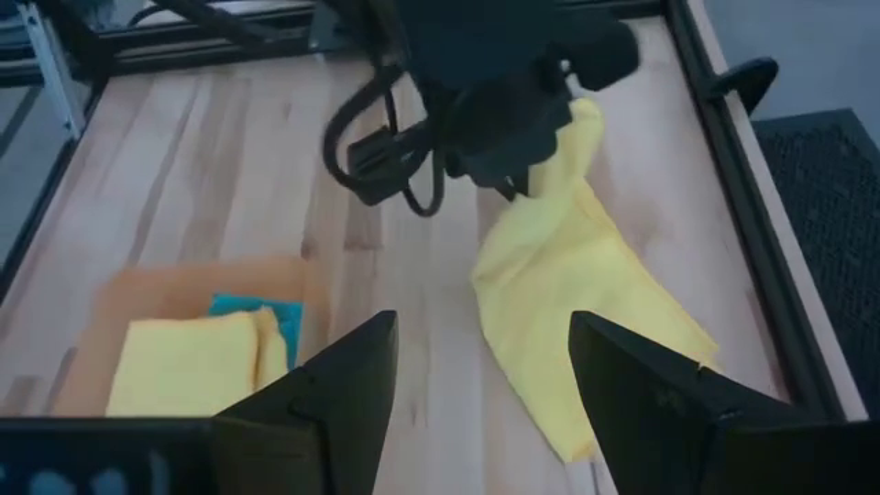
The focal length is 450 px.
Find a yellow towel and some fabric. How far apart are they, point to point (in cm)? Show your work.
Yellow towel: pixel (557, 267), depth ≈ 39.5 cm
Fabric: pixel (227, 303), depth ≈ 39.3 cm
Gap across the image ≈ 29.4 cm
Depth gap = 39.5 - 39.3 = 0.2 cm
Total distance = √(gap across the image² + depth gap²) = √(29.4² + 0.2²) = 29.4 cm
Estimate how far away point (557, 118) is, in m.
0.207
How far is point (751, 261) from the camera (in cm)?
37.2
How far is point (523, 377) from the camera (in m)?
0.358
